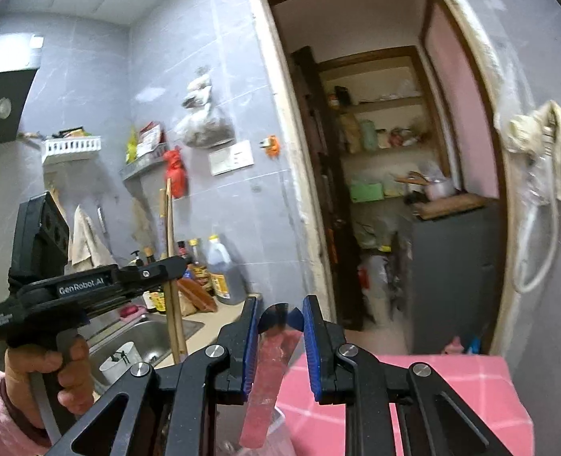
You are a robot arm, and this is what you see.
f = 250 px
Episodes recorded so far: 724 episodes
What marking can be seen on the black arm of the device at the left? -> It has the word "Robotics" printed on it in light letters.
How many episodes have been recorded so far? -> 724 episodes
Between the point at 236,142 and the doorway located at 388,170, what's the distance? -> 57.3 inches.
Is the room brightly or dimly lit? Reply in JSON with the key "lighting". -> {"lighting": "bright"}
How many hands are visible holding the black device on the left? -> One hand
